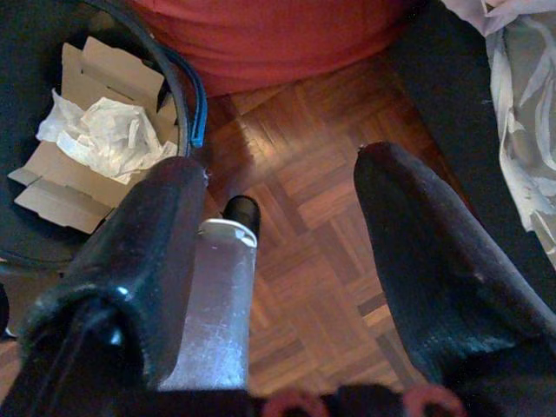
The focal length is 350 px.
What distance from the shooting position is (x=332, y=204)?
2.077 feet

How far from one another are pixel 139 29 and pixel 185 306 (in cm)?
36.7

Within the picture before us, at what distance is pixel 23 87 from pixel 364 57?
502 mm

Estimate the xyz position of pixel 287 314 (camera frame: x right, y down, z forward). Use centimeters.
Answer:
(2.2, 21.1, 66.2)

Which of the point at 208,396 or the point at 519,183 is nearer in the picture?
the point at 208,396

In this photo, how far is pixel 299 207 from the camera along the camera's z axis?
2.099 ft

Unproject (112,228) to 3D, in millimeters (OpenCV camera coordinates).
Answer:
(-29, 5, 63)

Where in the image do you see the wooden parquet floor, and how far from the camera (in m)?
(321,252), 0.643 m

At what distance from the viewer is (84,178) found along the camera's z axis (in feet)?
1.687

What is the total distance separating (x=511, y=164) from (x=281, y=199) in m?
0.355

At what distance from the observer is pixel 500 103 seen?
37.8cm

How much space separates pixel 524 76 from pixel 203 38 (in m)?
0.343

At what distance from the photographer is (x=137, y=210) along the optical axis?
0.066m

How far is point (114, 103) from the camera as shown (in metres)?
0.498

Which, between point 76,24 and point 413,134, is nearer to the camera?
point 76,24

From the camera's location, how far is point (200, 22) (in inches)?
15.38

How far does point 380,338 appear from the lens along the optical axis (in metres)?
0.647

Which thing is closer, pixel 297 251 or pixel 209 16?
pixel 209 16
